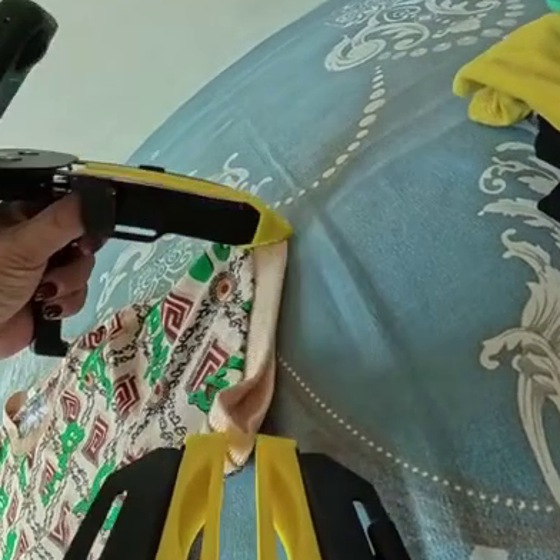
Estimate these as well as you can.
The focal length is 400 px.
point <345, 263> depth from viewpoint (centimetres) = 23.1
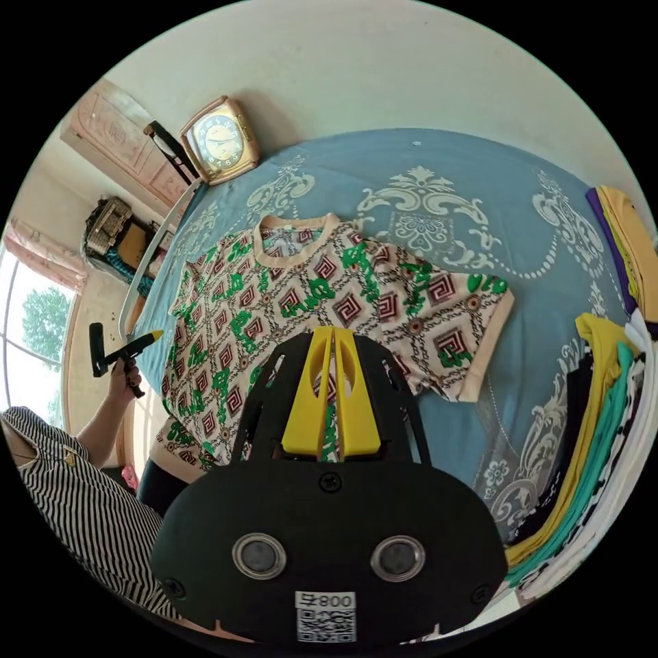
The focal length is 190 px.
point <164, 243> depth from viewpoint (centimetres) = 147.6
